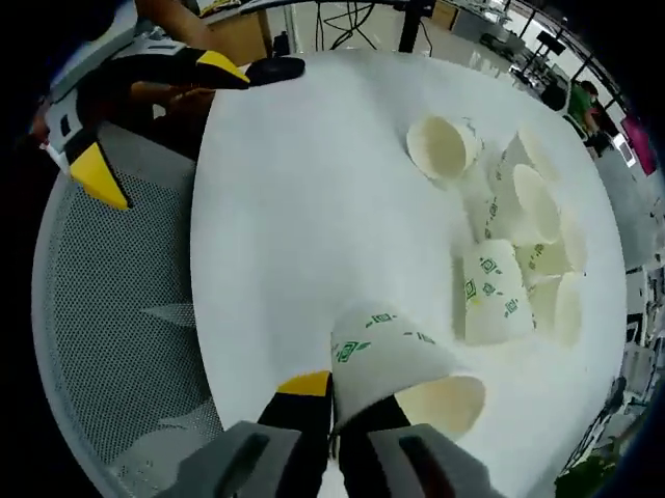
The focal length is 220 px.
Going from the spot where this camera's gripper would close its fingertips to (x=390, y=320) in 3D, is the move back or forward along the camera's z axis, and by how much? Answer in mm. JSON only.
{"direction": "back", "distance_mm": 21}

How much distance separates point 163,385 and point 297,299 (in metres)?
0.191

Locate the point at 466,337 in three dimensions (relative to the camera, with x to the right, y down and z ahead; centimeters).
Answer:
(11.5, 6.2, 15.8)

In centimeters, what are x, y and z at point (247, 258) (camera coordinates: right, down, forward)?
(-8.0, -0.7, 19.3)

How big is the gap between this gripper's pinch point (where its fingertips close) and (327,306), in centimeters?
6.4

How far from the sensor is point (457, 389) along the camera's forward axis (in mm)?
85

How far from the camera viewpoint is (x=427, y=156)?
0.645 feet

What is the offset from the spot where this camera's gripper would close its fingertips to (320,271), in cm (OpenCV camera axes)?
(-2.3, -5.1, 6.4)

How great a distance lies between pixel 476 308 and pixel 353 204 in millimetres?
144

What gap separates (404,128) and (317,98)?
0.123 meters

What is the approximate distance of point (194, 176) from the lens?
217 mm

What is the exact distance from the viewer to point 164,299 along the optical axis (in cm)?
18.9

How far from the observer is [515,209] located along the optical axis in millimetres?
124

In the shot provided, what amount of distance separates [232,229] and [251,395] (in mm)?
163

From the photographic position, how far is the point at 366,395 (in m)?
0.063

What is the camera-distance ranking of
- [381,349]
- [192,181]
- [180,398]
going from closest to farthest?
[381,349] → [180,398] → [192,181]

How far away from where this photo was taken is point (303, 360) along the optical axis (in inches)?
7.02

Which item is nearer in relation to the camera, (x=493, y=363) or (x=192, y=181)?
(x=493, y=363)

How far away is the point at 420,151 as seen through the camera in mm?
199

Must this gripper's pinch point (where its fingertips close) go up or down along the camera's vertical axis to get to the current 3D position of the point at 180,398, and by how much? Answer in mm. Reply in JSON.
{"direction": "down", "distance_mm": 100}

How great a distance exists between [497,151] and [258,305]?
1.223 feet

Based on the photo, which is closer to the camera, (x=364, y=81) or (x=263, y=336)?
(x=263, y=336)

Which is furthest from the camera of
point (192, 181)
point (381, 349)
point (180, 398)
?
point (192, 181)

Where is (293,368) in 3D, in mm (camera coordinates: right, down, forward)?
(-35, 91, 177)

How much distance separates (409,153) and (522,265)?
0.548 feet

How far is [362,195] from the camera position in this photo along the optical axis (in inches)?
8.02

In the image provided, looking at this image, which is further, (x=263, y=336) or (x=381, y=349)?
(x=263, y=336)
